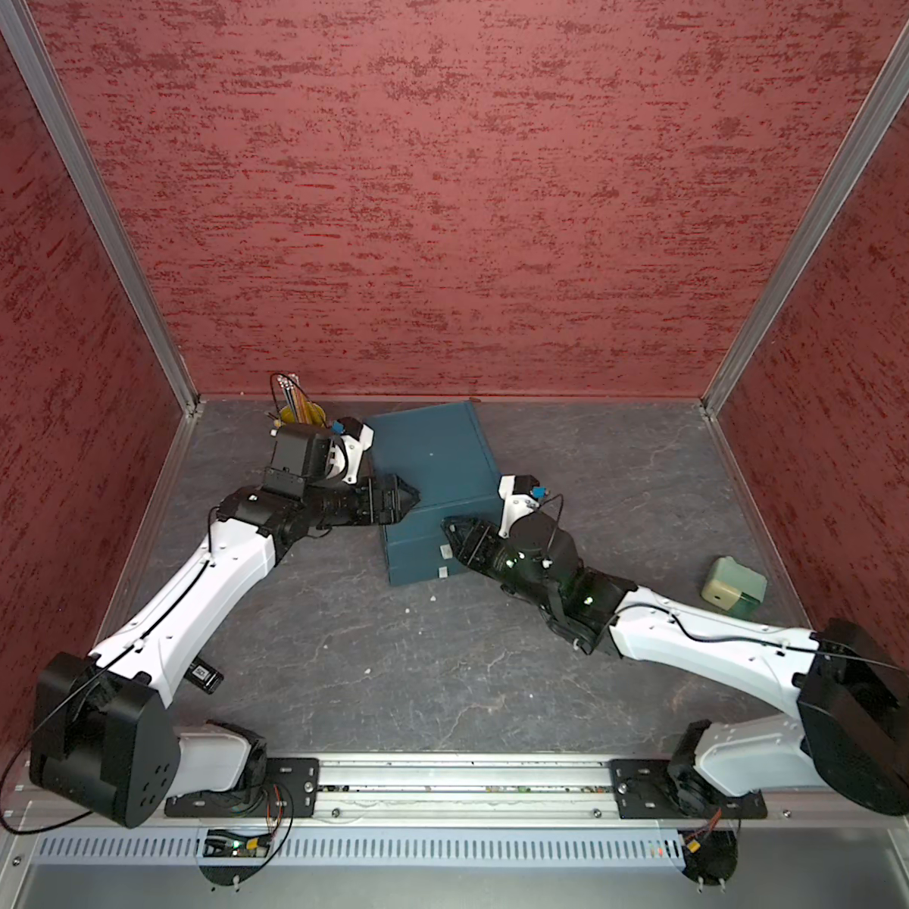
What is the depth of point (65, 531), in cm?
85.1
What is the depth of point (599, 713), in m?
0.825
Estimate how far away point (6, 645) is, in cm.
72.7
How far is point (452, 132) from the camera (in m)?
0.830
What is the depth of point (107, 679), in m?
0.429
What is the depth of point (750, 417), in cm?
114.0
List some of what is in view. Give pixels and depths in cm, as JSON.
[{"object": "aluminium front rail", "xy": [385, 832], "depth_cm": 72.4}, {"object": "yellow pencil cup", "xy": [310, 413], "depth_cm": 106.7}]
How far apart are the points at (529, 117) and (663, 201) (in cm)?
27.4
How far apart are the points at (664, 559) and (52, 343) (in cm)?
106.6
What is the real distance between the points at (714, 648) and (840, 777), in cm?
12.8
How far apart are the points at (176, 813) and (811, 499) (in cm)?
110.9
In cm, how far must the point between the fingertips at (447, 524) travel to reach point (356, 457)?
17.4
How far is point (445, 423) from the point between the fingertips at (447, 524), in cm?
17.9
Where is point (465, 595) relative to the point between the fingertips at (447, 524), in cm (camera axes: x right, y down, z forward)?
3.6, 13.8, 13.1
